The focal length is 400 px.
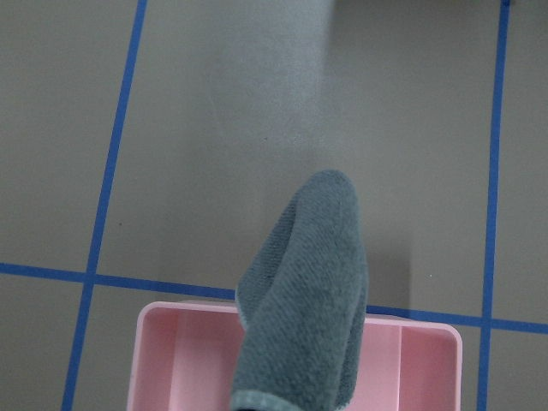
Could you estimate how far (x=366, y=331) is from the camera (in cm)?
39.7

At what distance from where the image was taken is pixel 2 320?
39.0 cm

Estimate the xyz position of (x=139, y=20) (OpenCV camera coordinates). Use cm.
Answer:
(-14.9, -20.2, 43.3)

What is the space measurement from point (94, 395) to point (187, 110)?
299mm

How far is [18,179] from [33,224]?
5.1cm

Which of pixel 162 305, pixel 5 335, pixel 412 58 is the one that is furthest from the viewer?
pixel 412 58

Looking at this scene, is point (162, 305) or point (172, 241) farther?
point (172, 241)

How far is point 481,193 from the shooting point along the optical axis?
0.421m

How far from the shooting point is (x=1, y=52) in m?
0.423

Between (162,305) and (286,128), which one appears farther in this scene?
(286,128)

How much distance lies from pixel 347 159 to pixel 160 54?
0.231 metres

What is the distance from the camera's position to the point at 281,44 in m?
0.434

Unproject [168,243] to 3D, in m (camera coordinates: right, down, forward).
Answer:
(-0.109, 0.040, 0.404)

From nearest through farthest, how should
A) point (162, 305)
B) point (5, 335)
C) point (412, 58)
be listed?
1. point (162, 305)
2. point (5, 335)
3. point (412, 58)

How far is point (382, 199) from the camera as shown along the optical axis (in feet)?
1.367

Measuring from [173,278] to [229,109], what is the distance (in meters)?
0.187

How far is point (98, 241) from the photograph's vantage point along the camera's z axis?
40.2cm

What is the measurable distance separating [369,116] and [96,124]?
0.290 metres

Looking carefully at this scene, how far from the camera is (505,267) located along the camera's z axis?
41.2 centimetres

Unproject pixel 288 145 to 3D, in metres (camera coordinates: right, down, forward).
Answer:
(0.015, -0.062, 0.420)

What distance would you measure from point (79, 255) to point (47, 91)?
17.9 cm

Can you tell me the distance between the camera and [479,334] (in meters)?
0.404

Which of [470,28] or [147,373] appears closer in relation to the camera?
[147,373]
